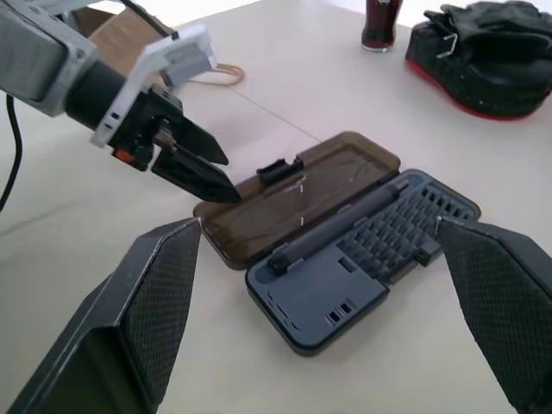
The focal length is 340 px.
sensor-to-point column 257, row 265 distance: 27.0 centimetres
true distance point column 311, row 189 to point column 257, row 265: 10.8 centimetres
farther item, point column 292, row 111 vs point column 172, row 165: point column 292, row 111
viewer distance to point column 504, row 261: 7.1 centimetres
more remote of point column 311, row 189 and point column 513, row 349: point column 311, row 189
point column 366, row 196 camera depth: 31.7 centimetres
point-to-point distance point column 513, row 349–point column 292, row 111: 42.1 centimetres
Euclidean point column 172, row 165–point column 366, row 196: 17.4 centimetres
